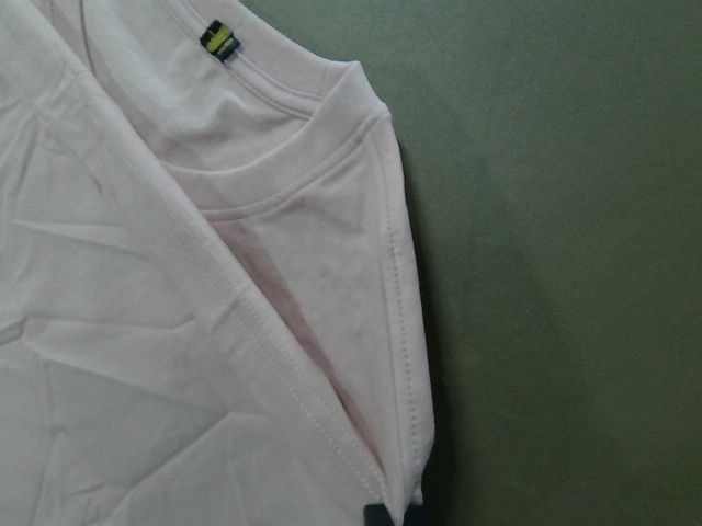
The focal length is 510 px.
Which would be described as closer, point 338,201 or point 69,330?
point 338,201

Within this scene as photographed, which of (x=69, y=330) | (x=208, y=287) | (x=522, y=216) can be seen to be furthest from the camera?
(x=69, y=330)

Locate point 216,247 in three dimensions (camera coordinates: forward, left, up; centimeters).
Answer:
(19.7, 5.3, 0.6)

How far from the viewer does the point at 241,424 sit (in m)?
0.200

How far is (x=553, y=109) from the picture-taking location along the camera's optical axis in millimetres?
177

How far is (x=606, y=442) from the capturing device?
0.546 ft

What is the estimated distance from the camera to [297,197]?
19.8cm

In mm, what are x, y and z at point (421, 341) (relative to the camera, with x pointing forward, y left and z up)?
(169, -23, -27)

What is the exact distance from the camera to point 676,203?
0.165m

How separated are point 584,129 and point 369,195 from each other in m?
0.078

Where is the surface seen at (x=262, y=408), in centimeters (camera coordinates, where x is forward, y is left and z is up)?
(19.5, 3.4, -5.6)

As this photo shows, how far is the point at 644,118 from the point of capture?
16.9 centimetres

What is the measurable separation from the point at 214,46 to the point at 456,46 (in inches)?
3.90

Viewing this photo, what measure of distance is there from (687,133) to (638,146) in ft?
0.049

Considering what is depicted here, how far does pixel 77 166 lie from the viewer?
225mm

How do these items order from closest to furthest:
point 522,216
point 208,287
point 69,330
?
point 522,216
point 208,287
point 69,330

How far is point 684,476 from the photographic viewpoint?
0.524 ft

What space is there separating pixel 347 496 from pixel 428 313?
0.232 feet

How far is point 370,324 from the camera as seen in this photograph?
186 millimetres

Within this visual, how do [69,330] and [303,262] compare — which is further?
[69,330]

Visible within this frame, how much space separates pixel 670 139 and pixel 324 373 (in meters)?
0.144

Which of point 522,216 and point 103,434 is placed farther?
point 103,434

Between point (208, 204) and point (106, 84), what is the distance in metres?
0.076
